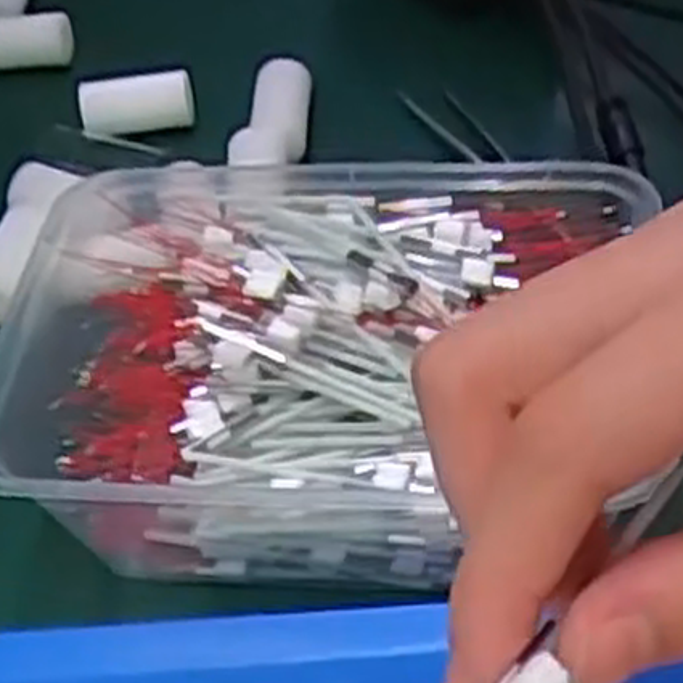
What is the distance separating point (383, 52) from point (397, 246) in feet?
0.84

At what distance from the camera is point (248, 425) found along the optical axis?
327 millimetres

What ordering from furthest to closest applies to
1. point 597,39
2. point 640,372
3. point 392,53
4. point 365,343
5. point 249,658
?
point 392,53, point 597,39, point 365,343, point 249,658, point 640,372

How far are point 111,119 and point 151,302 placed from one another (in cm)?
15.2

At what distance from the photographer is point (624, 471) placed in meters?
0.17

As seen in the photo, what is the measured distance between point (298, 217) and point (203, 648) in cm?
12.2

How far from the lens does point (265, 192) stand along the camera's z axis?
35.9cm

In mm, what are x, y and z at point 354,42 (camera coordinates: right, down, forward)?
(6, -136, 583)

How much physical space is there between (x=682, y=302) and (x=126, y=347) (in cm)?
20.0

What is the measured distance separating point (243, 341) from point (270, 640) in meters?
0.08

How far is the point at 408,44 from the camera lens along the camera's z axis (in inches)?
22.01

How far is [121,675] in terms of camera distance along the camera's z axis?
0.29m

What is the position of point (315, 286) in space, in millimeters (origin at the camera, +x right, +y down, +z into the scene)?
(-7, -14, 330)

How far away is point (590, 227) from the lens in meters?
0.35

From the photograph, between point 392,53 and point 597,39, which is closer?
point 597,39

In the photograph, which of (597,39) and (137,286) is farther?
(597,39)

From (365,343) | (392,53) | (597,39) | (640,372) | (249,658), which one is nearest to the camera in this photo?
(640,372)

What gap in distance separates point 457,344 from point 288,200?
0.18m

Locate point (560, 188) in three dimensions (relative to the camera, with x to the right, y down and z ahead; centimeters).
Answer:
(6.0, -4.2, 35.0)

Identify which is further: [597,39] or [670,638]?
[597,39]

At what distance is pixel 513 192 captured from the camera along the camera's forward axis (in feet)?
1.16

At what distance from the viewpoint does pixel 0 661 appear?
0.30 meters

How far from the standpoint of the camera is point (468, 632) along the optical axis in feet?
0.58
